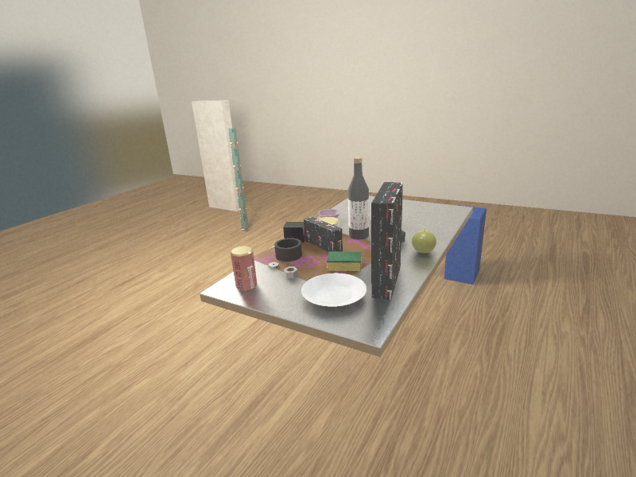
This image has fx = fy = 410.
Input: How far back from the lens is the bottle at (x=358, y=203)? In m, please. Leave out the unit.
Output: 1.47
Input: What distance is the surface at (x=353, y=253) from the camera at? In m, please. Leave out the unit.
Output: 1.33
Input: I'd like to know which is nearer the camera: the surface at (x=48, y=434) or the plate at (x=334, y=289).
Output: plate at (x=334, y=289)
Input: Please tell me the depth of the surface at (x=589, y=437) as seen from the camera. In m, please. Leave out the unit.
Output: 1.70
